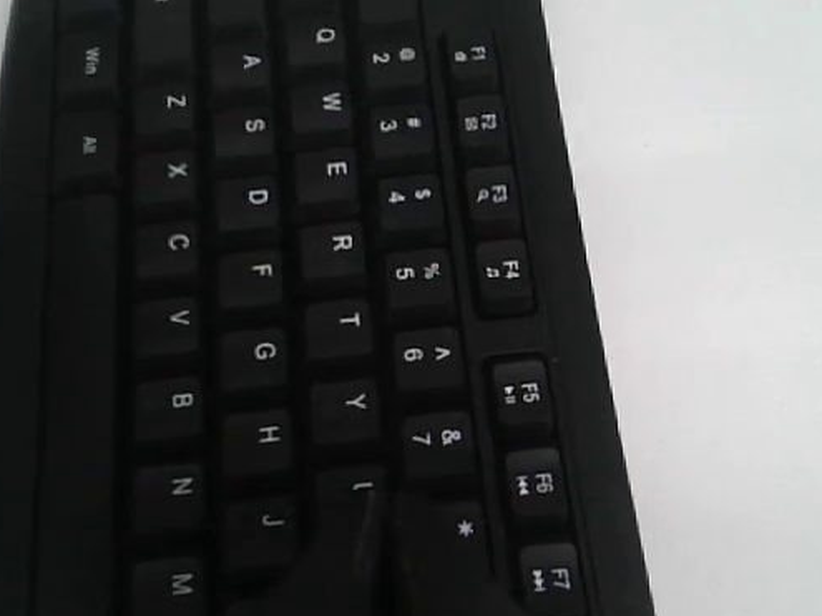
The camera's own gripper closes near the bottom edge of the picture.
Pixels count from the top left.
Operator: With depth held fixed, what translation aligns the gripper with the keyboard located at x=281, y=289?
[A] 0.8 in left; 1.0 in up
[B] 0.8 in right; 1.0 in up
[C] 0.8 in right; 1.0 in down
[D] 0.8 in left; 1.0 in down
Robot: A
Operator: I need to line up with the key located at x=166, y=492. How far sideways?
[A] 1.7 in right
[B] 1.7 in left
Robot: B
Operator: The keyboard located at x=281, y=289 — how far ahead of the fingertips along the approach axis?
[A] 3.0 in
[B] 1.0 in
[C] 2.1 in
[D] 1.4 in
Robot: A
Operator: How much approach distance remains between the fingertips and the key located at x=166, y=492?
[A] 2.0 in
[B] 3.6 in
Robot: A
